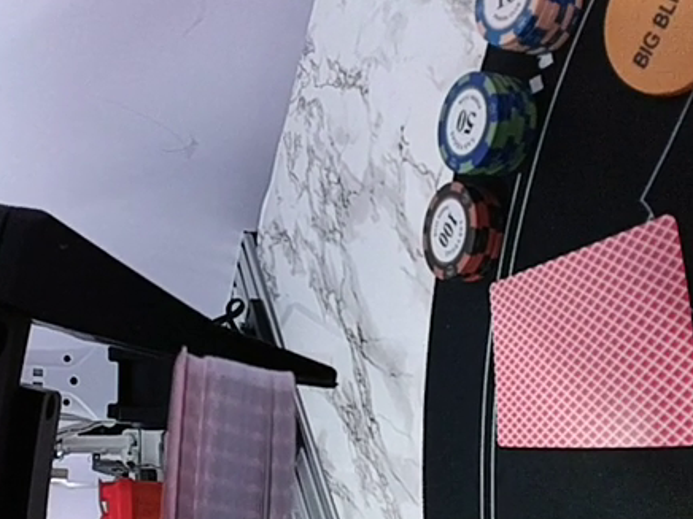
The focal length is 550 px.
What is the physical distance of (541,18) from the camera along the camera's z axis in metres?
0.168

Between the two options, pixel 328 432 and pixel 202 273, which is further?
pixel 202 273

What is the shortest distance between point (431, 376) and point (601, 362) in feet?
0.334

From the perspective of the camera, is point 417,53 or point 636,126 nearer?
point 636,126

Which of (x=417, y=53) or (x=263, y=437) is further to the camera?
(x=417, y=53)

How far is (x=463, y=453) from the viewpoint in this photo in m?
0.214

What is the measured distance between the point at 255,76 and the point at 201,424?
0.537 metres

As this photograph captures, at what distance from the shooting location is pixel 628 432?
5.51 inches

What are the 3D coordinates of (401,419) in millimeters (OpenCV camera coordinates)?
(29, 81, 270)

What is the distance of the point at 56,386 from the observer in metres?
0.371

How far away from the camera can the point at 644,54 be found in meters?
0.141

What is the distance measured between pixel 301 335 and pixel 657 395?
31.9 cm

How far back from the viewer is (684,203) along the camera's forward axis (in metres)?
0.132

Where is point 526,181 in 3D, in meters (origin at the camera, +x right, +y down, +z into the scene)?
(0.067, -0.029, 0.196)

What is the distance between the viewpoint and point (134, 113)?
0.545 meters

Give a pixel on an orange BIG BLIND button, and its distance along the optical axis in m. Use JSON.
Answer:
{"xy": [671, 19], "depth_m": 0.131}

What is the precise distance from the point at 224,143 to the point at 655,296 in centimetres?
52.4

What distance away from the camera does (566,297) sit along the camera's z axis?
0.172 m
